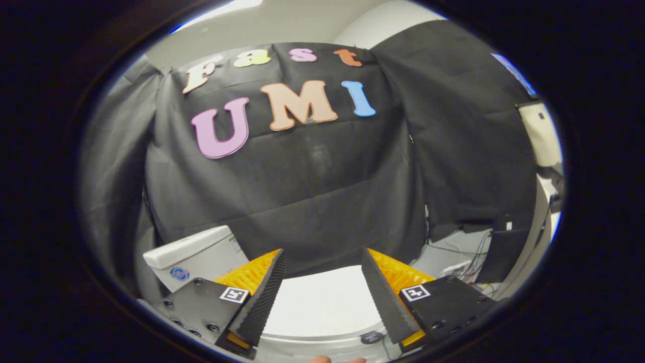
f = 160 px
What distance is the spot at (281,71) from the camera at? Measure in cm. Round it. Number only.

66

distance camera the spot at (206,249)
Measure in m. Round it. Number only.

0.36

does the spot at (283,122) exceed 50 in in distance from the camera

No.

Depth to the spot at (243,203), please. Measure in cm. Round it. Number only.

67

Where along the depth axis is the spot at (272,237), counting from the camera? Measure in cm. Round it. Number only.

71

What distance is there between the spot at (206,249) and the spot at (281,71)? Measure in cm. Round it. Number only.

99

